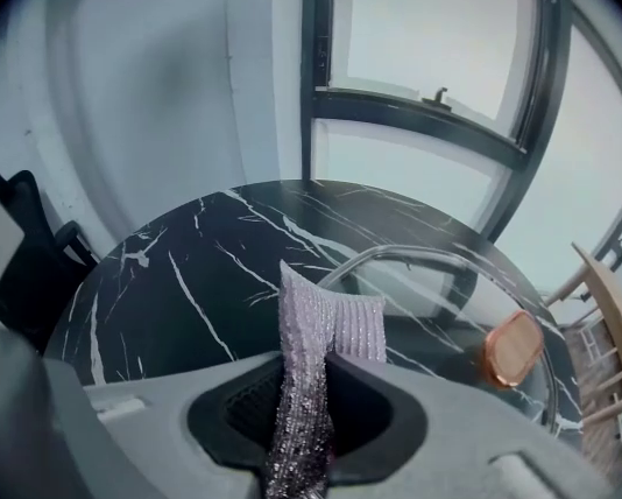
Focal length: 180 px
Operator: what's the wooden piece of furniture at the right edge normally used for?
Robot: sitting on
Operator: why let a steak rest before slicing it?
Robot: Resting helps the meat hold on to its juices when it's cut.
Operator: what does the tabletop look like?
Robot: It's black with white marble-style veining.
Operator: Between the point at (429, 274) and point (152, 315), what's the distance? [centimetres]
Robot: Approximately 32.6 centimetres.
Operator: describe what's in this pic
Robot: A gripper holds a shiny, ribbed silvery-pink cloth over a round table, with a clear-looking item with a rounded rim and a small copper-coloured rounded object to the right.
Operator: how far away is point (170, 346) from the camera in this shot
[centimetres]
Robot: Approximately 12.3 centimetres.
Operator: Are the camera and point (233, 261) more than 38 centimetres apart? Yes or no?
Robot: No.
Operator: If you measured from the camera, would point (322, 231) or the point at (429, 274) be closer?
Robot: The point at (429, 274).
